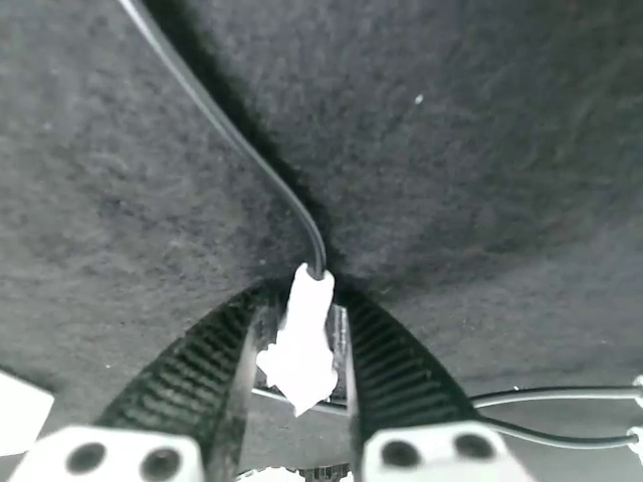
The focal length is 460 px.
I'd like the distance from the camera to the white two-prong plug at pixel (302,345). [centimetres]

It's roughly 11.8 cm from the lens.

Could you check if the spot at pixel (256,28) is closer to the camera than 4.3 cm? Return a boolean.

false

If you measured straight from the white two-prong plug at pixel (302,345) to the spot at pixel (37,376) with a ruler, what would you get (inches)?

4.0 in or so.

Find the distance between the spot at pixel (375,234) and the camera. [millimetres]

95 mm, roughly.

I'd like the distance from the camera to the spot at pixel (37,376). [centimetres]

Depth: 15.7 cm.

